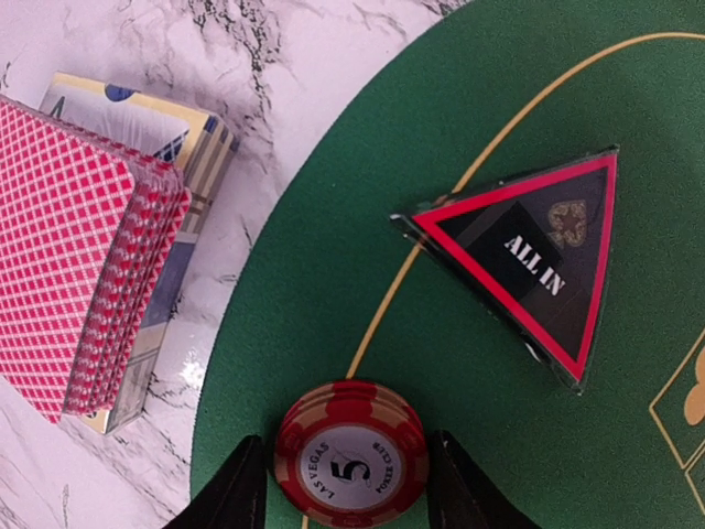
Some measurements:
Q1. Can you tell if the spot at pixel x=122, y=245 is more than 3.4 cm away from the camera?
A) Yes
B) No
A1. A)

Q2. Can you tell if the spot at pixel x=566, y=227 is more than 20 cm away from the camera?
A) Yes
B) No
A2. B)

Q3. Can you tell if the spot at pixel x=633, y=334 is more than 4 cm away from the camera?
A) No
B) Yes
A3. B)

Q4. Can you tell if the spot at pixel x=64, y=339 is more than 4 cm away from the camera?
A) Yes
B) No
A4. A)

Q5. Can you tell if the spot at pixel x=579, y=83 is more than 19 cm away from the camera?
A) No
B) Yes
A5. A)

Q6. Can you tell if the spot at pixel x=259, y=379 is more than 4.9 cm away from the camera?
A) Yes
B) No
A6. A)

